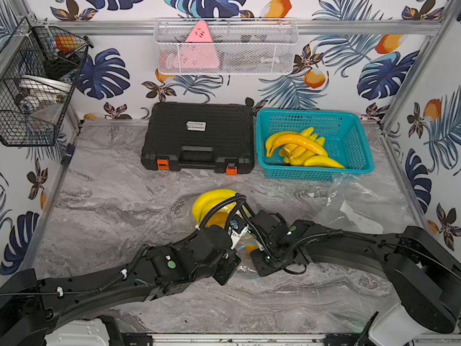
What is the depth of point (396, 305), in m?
0.554
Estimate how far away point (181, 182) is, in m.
1.071
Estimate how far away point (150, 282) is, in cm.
53.7
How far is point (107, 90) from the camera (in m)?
1.183
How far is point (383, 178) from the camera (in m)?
1.082
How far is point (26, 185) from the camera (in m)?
0.976
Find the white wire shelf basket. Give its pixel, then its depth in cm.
(259, 50), 96.0 cm
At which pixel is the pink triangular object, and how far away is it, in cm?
(197, 53), 88.5 cm
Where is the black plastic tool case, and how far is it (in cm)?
(177, 137), 110.2 cm
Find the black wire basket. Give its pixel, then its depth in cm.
(42, 67), 94.9 cm
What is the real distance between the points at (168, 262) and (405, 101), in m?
1.008
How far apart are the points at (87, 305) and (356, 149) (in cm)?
91.9
